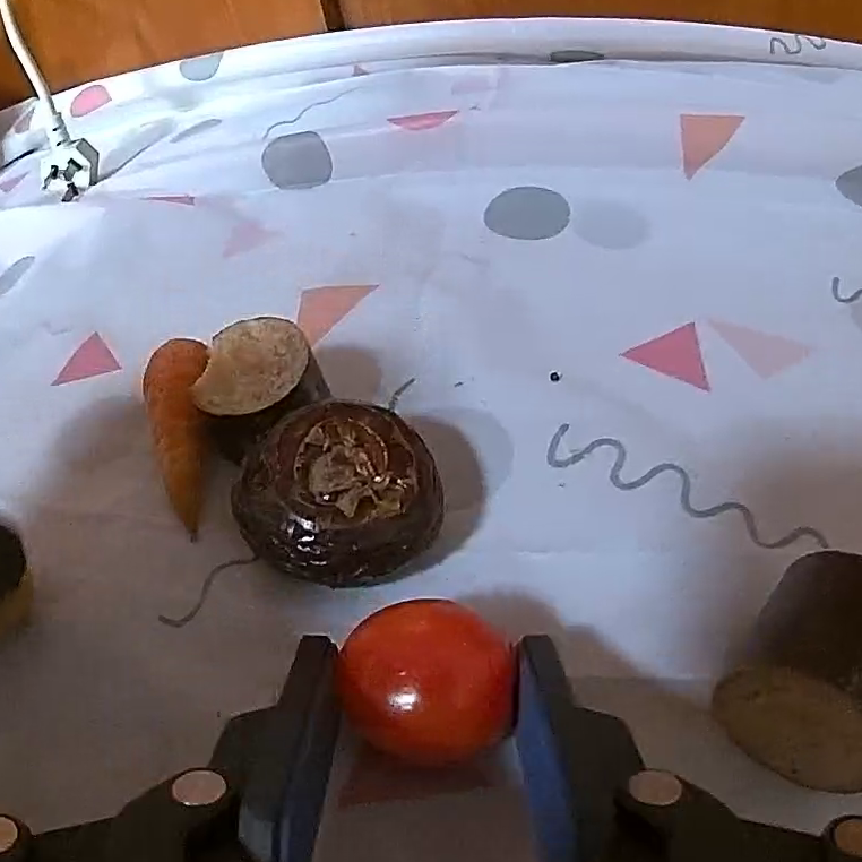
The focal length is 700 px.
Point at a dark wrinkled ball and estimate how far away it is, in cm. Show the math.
Location: (335, 499)
Opposite edges: (271, 563), (412, 427)
Apparent size = √((412 - 271)² + (563 - 427)²) = 196 px
Actual size ≈ 4.0 cm
Distance = focal length × actual size / apparent size = 700 × 4.0 / 196 = 14.3 cm
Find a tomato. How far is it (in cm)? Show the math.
Location: (423, 672)
Opposite edges: (425, 600), (425, 764)
Apparent size = 764 - 600 = 164 px
Actual size ≈ 2.7 cm
Distance = focal length × actual size / apparent size = 700 × 2.7 / 164 = 11.5 cm
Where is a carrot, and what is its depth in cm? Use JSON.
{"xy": [178, 428], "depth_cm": 16.8}
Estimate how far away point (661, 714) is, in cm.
11.5
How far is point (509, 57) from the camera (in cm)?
32.9
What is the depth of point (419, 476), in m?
0.139
